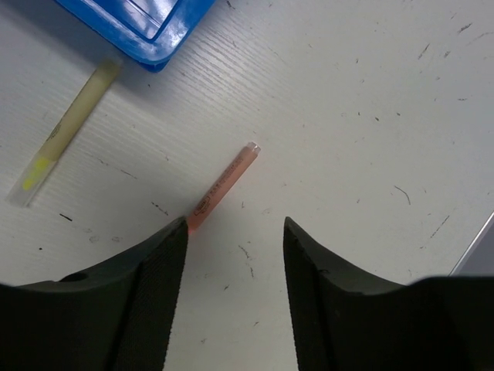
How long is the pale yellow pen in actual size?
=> It's about 4.6 inches long.
